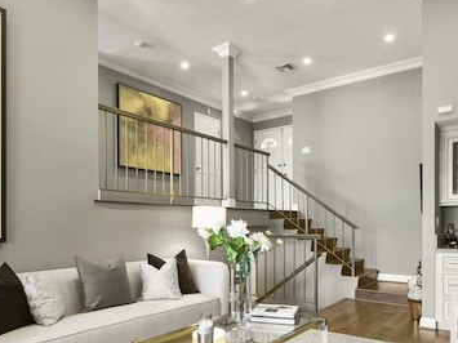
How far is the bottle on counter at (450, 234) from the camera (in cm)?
446.5
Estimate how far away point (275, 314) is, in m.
2.443
